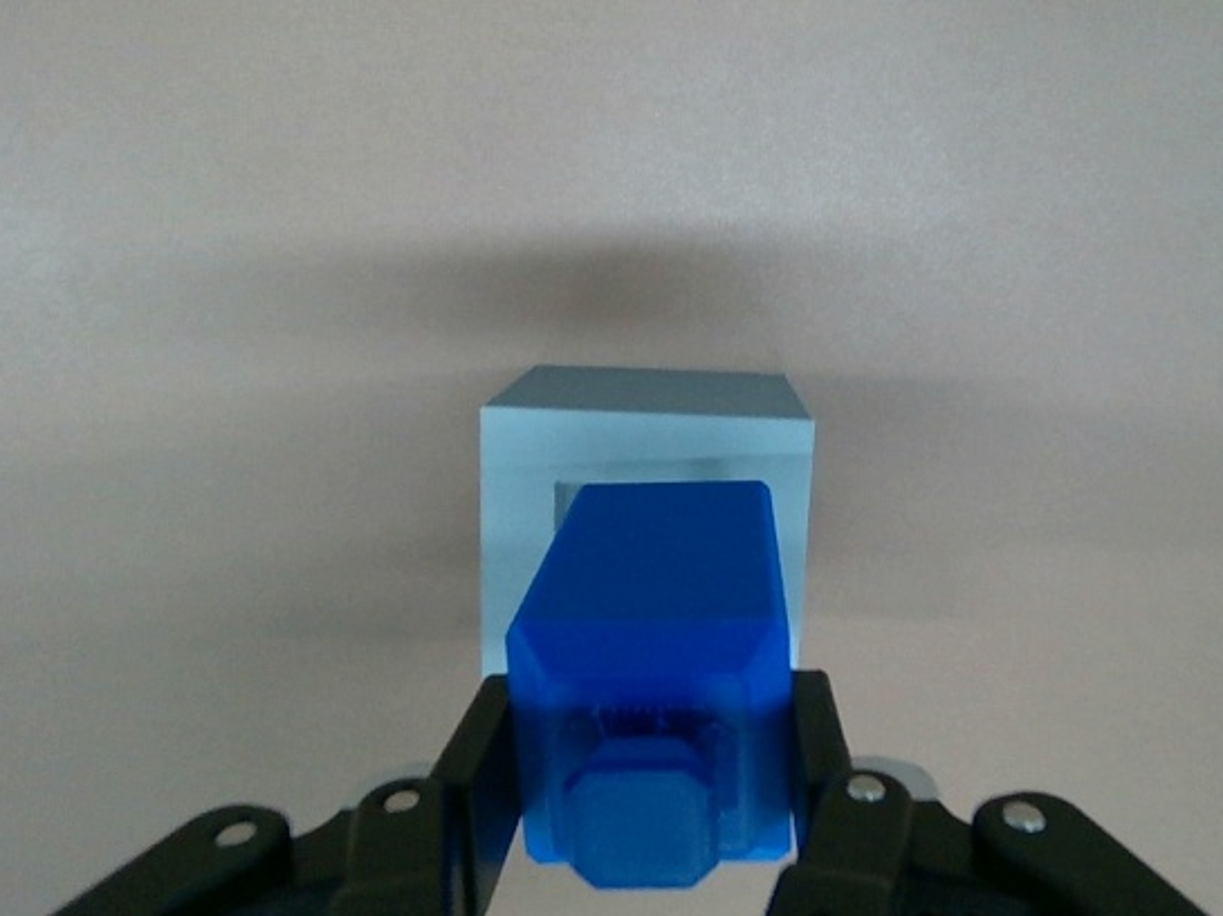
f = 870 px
Give me the depth of the block at (x=649, y=640). Answer: 13.7 centimeters.
Quick check: width of the block at (x=649, y=640)? Answer: 4.4 centimeters.
